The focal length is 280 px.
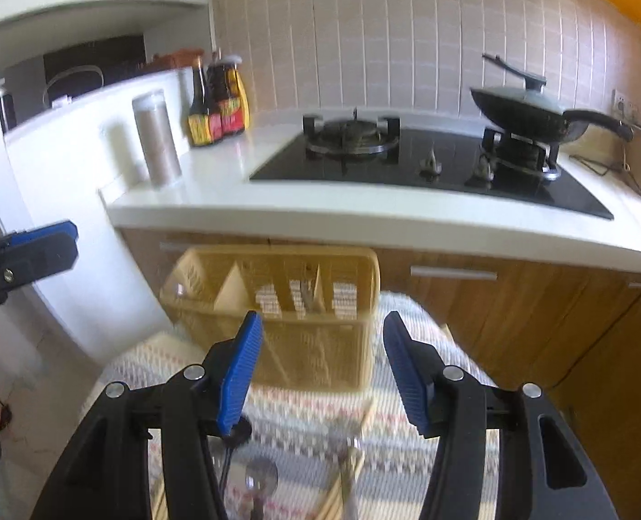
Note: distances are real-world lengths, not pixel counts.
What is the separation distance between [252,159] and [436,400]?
58.0cm

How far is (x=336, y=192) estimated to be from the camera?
1.310 ft

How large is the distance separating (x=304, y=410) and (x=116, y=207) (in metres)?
0.522

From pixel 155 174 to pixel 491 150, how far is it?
725 millimetres

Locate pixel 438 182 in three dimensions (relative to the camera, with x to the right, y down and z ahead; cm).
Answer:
(18.9, -12.3, 40.9)

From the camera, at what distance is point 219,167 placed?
21.42 inches

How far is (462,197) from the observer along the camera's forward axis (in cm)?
37.0

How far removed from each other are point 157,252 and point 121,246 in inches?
4.67

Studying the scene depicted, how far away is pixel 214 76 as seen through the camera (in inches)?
25.50

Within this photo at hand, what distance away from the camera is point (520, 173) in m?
0.443

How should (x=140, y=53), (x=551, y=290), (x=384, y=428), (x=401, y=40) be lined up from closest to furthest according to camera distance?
(x=384, y=428) < (x=551, y=290) < (x=401, y=40) < (x=140, y=53)

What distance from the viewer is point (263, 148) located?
61.7 cm

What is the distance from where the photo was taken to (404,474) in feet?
0.651

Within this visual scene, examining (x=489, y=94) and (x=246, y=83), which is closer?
(x=489, y=94)

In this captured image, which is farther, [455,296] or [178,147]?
[178,147]

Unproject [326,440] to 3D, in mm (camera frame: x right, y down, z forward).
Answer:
(5, 180, 237)

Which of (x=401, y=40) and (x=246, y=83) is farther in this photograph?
(x=246, y=83)

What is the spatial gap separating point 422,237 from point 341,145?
0.980ft

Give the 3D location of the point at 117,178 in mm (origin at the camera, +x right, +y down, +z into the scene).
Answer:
(-458, -179, 489)

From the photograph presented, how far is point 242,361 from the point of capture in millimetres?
88

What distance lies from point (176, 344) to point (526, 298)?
0.565 metres

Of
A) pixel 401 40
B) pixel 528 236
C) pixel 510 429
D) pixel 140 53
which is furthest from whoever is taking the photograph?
pixel 140 53

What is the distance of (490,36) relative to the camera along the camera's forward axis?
51.0cm
